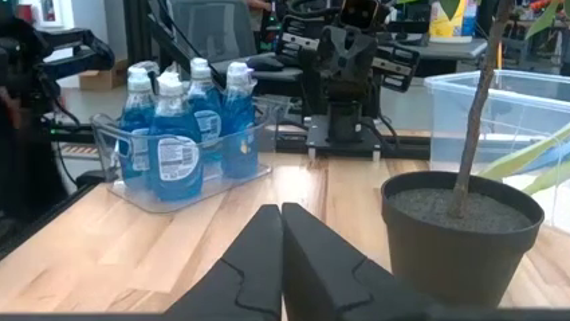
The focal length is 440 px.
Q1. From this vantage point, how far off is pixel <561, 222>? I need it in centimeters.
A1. About 53.2 centimeters.

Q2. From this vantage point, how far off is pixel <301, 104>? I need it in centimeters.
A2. About 119.3 centimeters.

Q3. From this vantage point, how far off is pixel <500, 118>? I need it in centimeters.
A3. About 54.7 centimeters.

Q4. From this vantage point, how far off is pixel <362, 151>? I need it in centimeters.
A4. About 74.7 centimeters.

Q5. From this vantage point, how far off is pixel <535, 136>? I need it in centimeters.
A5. About 52.1 centimeters.

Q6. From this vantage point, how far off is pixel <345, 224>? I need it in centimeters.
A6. About 53.3 centimeters.

